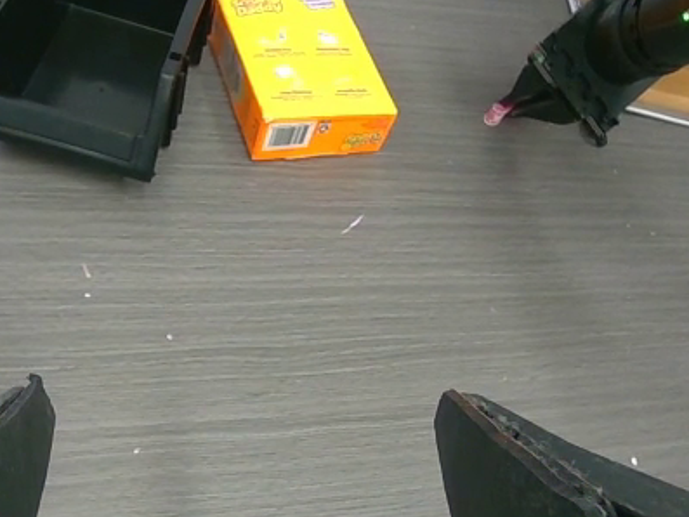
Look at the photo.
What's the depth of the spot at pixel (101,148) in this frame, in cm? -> 41.6 centimetres
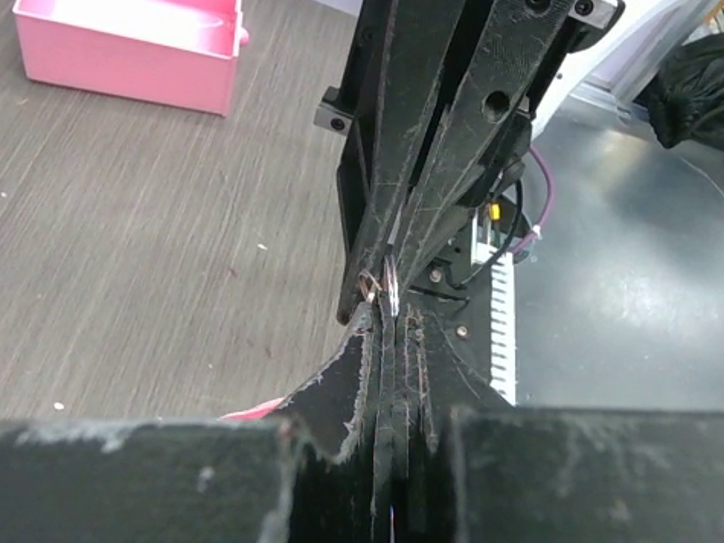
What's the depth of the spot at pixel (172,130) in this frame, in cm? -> 53.7 centimetres
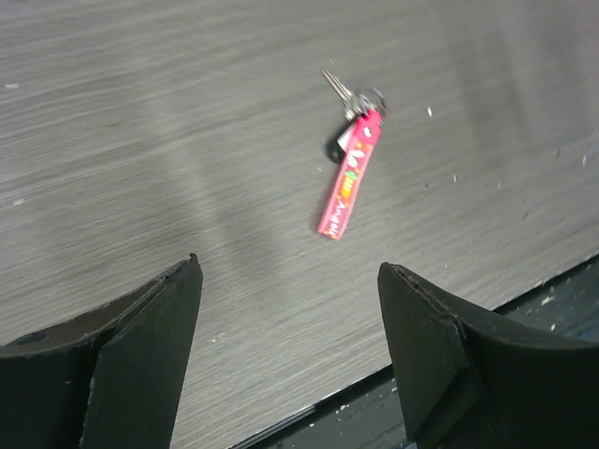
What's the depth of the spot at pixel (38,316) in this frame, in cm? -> 23.2 centimetres
